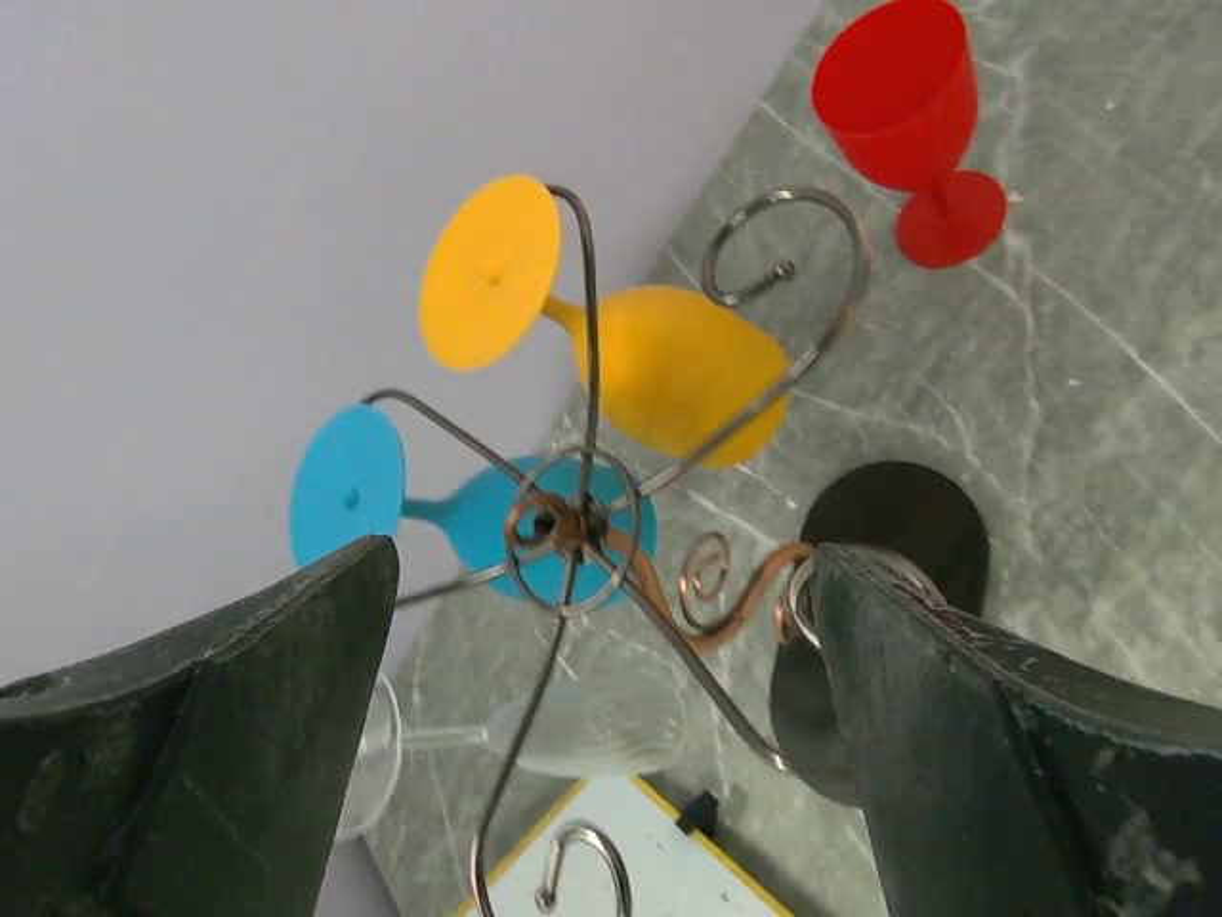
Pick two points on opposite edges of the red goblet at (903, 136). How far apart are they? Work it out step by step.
True size ≈ 7.5 cm
Opposite edges: (843, 151), (977, 120)
Apparent size = √((977 − 843)² + (151 − 120)²) = 138 px
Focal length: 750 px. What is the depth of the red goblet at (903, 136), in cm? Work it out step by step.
Distance from the camera = focal length × true size ÷ apparent size = 750 × 7.5 ÷ 138 = 40.8 cm
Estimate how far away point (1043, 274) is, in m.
0.483
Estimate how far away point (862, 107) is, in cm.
44.9
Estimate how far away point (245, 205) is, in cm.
45.9
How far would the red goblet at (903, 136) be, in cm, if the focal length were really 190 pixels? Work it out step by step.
Distance from the camera = focal length × true size ÷ apparent size = 190 × 7.5 ÷ 138 = 10.3 cm
